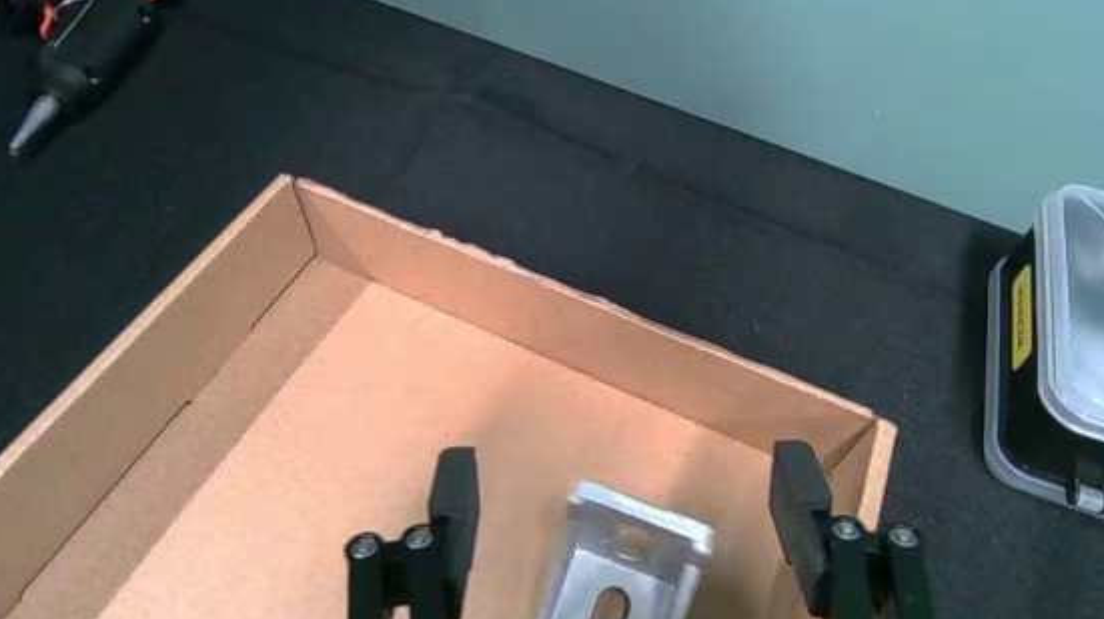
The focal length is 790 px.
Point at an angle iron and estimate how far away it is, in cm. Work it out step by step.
Location: (618, 577)
Opposite edges: (561, 564), (692, 602)
Apparent span = √((692 − 561)² + (602 − 564)²) = 136 px
Real span ≈ 3.7 cm
Distance = focal length × real span / apparent span = 790 × 3.7 / 136 = 21.5 cm
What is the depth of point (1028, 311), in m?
0.248
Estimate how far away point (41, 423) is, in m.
0.200
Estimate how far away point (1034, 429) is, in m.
0.227
